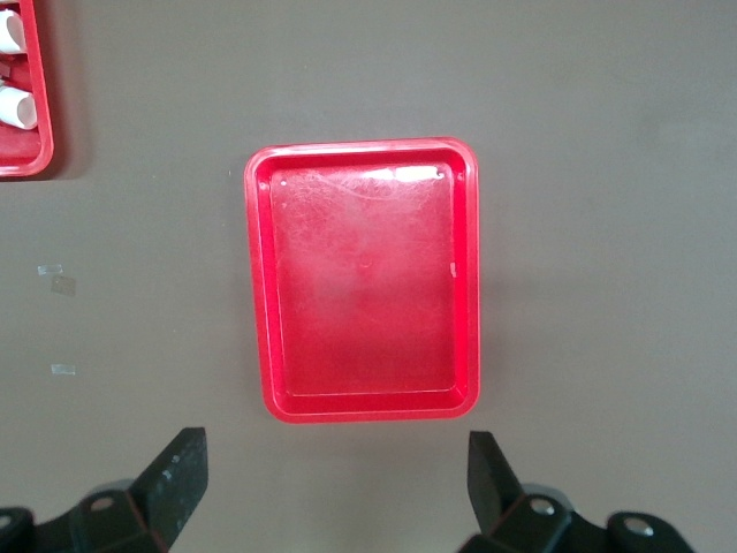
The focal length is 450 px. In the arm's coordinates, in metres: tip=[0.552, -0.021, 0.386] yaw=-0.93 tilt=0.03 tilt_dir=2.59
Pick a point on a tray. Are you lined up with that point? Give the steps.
Tray: pixel (363, 289)
Spot straight below the gripper: (369, 286)
Gap right in the picture ≈ -0.007 m
Gap up in the picture ≈ -0.005 m
Picture right, in the arm's axes = (cos(yaw), sin(yaw)) = (cos(-0.93), sin(-0.93)) = (0.598, -0.802)
Picture up, in the arm's axes = (-sin(yaw), cos(yaw)) = (0.802, 0.598)
Move = gap right * picture right + gap up * picture up = -0.007 * (0.598, -0.802) + (-0.005) * (0.802, 0.598) = (-0.008, 0.003) m
Target = tip + move = (0.552, -0.021) + (-0.008, 0.003) = (0.544, -0.018) m
Distance to move = sqrt((-0.008)^2 + 0.003^2) = 0.009 m
Lined up (within 0.02 m)? 0.009 < 0.02, so yes
